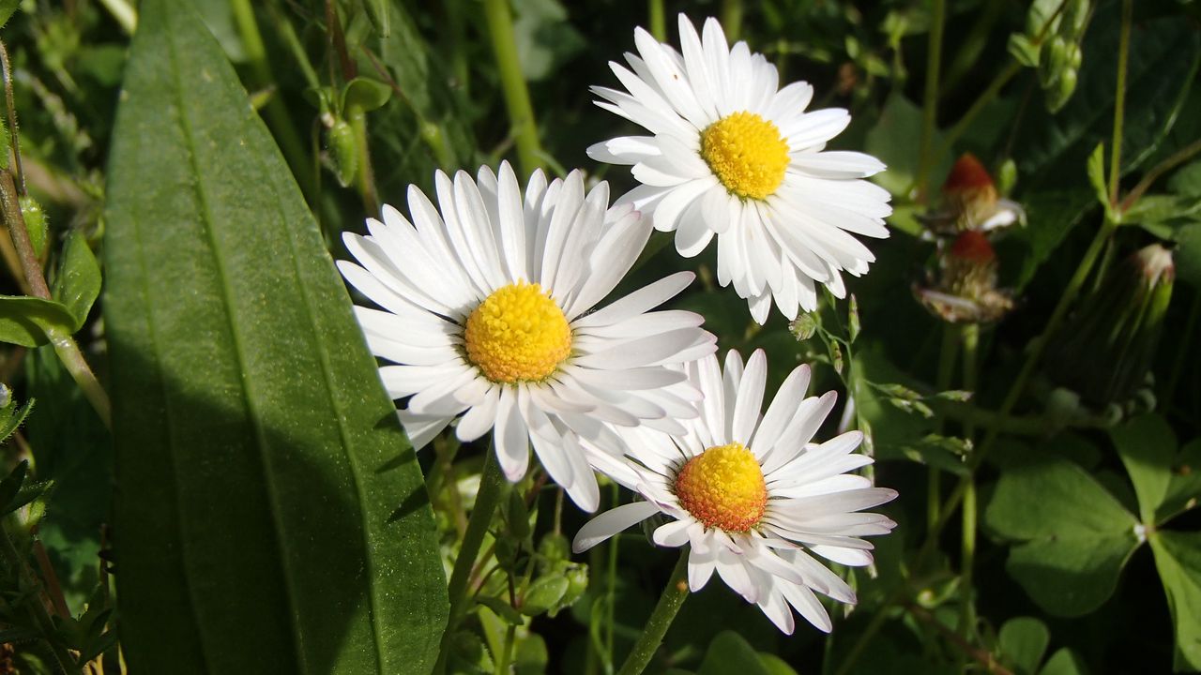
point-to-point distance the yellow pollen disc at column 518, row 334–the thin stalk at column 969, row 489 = 0.052 m.
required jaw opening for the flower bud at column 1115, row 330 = 0.008 m.
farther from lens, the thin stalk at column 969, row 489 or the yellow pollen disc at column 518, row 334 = The thin stalk.
